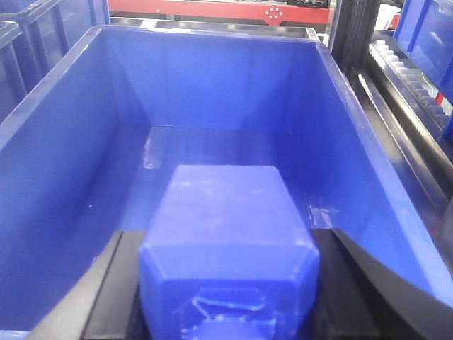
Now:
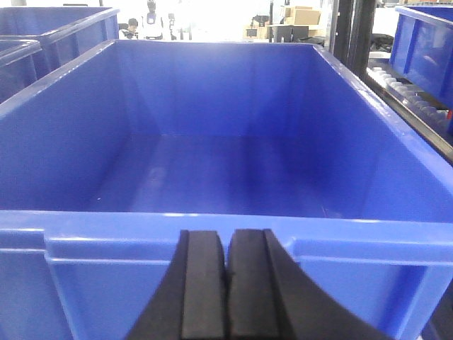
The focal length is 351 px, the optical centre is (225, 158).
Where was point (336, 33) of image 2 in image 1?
[341, 6]
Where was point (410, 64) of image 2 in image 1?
[415, 42]
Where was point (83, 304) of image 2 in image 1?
out of view
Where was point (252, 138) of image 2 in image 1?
[246, 133]
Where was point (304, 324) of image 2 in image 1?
on the gripper
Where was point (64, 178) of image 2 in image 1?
[53, 201]
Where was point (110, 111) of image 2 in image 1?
[99, 109]
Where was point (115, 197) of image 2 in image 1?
[105, 206]
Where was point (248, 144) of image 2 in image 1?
[241, 140]
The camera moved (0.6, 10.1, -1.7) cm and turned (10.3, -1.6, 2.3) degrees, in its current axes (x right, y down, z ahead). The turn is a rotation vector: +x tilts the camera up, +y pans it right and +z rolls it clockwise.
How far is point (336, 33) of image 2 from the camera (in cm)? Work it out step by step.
Same point in image 1: (341, 6)
Lens distortion: small
Without the rotation = (341, 6) rotated by (-10.3, 1.6, -2.3) degrees = (340, 71)
Parallax in y = 71 − 33 = 38 px
Pixels from centre = 71 − 158 = -87 px
Depth = (focal length × move down − pixels from centre × move ahead) / parallax = (351 × 10.1 − (-87) × (-1.7)) / 38 = (3545.1 − 147.9) / 38 = 3397.2 / 38 = 89.4 cm
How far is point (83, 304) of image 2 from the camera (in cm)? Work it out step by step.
Same point in image 1: out of view, so can't triangulate
Depth by eye ≈ 20.2 cm
